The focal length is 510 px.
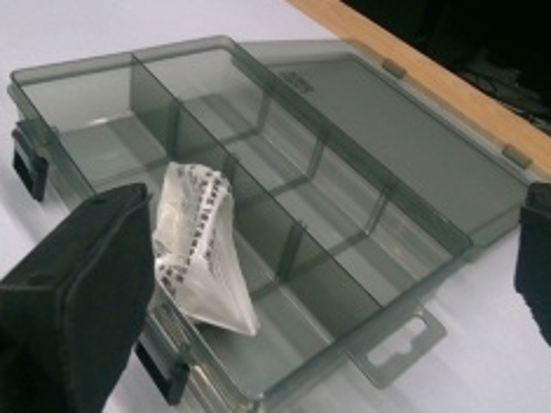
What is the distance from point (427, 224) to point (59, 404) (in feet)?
0.665

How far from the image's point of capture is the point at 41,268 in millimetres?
66

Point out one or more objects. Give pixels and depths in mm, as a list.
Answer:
- packet (198,252): 197 mm

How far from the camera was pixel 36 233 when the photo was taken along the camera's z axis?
0.770 feet

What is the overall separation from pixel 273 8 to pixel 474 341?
33.7 cm

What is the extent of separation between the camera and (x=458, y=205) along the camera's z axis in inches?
12.09

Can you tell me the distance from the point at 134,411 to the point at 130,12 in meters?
0.313

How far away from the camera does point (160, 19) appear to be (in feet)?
1.303

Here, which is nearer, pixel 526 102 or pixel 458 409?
pixel 458 409

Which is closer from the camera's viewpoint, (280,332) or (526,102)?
(280,332)

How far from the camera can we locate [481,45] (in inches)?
75.95

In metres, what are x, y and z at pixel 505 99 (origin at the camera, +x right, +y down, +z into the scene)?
(0.845, -0.393, 1.826)

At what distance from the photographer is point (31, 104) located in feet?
0.756

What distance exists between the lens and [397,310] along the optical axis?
0.638 feet

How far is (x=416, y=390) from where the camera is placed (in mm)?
217

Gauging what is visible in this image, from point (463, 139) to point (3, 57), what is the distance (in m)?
0.312

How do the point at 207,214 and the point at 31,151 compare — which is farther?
the point at 31,151

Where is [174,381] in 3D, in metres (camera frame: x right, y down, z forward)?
(-0.034, 0.059, 0.177)
